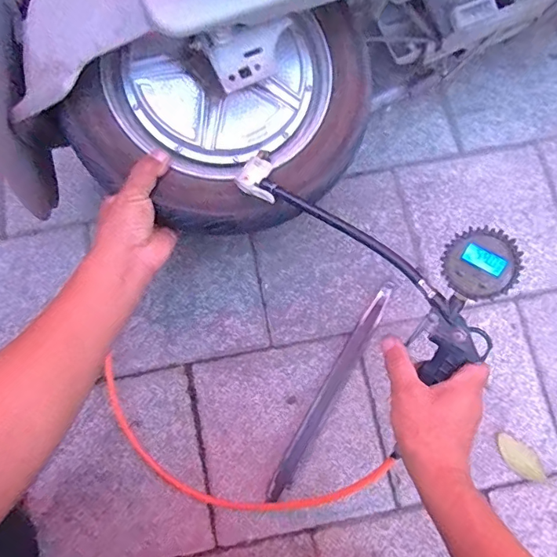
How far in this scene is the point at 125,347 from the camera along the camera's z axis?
0.672 meters

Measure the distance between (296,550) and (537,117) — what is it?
77.7cm

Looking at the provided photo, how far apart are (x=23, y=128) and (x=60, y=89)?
0.063m

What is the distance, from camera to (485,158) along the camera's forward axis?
0.753 metres

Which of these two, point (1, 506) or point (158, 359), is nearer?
point (1, 506)

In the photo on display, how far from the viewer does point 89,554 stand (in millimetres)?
604

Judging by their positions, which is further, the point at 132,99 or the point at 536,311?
the point at 536,311

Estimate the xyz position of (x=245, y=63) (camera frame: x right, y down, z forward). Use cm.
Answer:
(-3.4, -22.5, 47.2)

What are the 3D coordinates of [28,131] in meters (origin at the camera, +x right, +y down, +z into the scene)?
(-0.280, -0.165, 0.508)

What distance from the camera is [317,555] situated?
1.994ft

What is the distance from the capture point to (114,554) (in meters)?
0.605

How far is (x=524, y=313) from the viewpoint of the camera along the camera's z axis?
2.254 ft

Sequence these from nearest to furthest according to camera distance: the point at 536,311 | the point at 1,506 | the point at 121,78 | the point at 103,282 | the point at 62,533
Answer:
the point at 1,506 → the point at 103,282 → the point at 121,78 → the point at 62,533 → the point at 536,311

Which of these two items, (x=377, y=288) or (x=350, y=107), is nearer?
(x=350, y=107)

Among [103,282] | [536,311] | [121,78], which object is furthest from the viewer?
[536,311]

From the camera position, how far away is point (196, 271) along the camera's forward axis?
0.697m

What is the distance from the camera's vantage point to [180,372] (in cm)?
66.8

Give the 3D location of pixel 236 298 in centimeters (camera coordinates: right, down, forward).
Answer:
(-6.4, 3.1, 69.0)

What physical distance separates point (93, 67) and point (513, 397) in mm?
688

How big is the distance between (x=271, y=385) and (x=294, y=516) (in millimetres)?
177

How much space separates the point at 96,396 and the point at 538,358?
0.652 meters

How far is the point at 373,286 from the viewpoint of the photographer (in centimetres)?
69.5

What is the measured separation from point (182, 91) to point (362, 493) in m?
0.570
